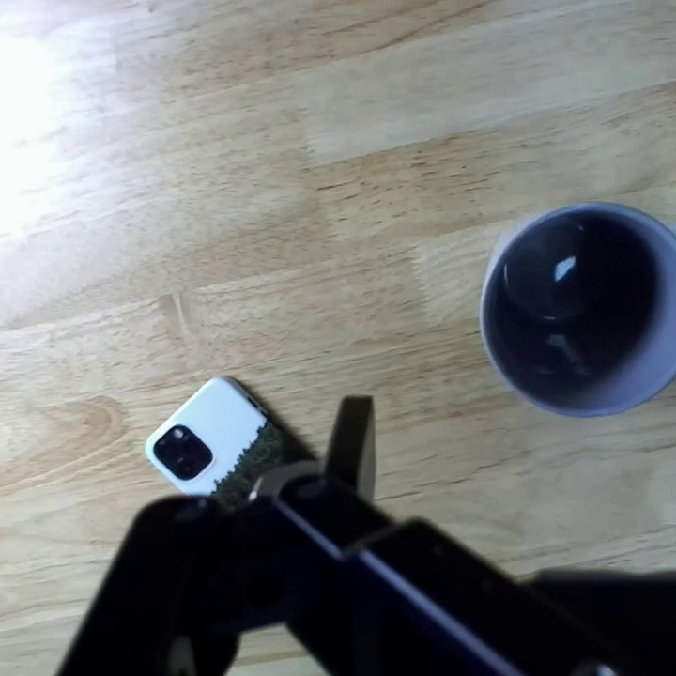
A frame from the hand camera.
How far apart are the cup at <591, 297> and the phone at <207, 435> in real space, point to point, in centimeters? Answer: About 24.0 cm, straight-line.
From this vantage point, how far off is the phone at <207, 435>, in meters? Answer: I'd say 0.415 m.
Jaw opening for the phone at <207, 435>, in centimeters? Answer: About 4.7 cm across.
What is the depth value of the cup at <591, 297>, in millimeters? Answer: The depth is 380 mm.
